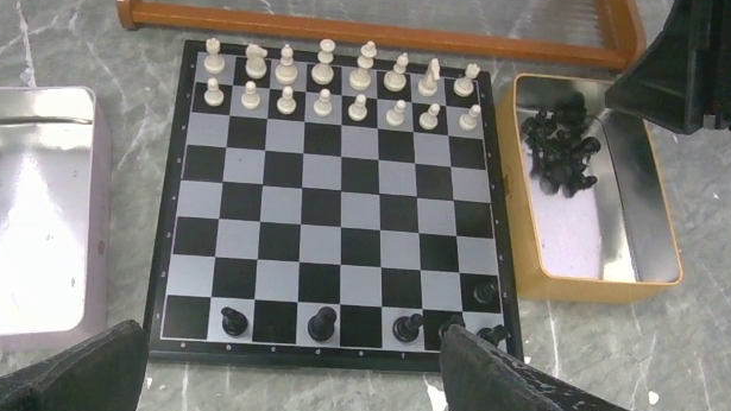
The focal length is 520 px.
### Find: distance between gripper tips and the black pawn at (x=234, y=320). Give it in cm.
20.7

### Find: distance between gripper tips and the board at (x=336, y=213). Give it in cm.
26.8

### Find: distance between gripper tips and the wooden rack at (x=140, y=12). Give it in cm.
41.4

